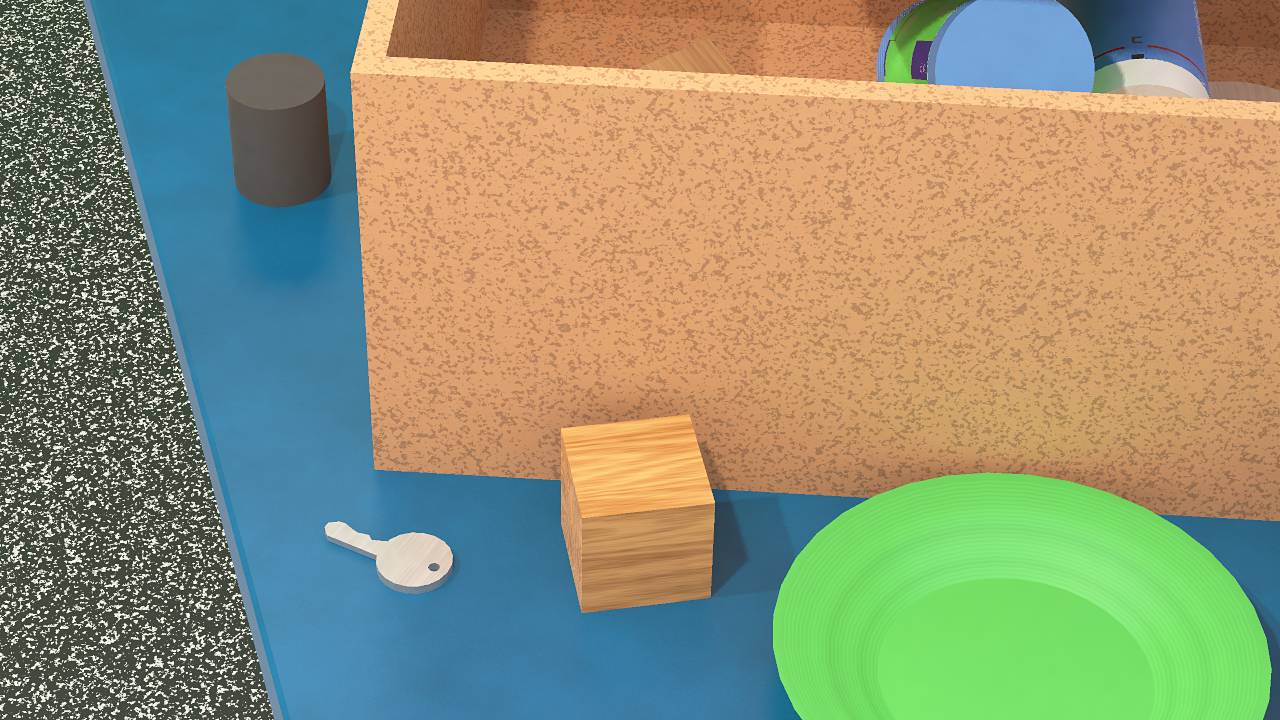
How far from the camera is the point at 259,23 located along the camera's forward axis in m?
1.206

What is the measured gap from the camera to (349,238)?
1094mm

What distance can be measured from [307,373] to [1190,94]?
13.36 inches

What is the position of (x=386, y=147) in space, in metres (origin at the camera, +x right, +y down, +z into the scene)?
(-0.081, -0.068, 0.902)

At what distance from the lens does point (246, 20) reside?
1208 millimetres

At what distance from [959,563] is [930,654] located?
4.2 centimetres

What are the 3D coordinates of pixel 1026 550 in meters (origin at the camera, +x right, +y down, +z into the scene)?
(0.131, 0.065, 0.957)

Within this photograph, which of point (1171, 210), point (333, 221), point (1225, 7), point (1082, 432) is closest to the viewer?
point (1171, 210)

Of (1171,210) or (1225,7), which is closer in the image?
(1171,210)

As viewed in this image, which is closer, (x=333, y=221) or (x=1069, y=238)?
(x=1069, y=238)

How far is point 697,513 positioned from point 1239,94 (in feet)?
1.077

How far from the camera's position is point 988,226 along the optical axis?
907 mm

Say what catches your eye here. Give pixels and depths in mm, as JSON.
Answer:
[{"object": "block", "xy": [636, 513], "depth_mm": 917}]

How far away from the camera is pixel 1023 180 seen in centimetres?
89.4

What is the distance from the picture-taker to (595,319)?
3.094 ft

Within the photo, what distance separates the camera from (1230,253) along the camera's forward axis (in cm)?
90.8

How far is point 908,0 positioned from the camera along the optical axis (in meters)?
1.196

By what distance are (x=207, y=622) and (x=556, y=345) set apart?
1.016 metres
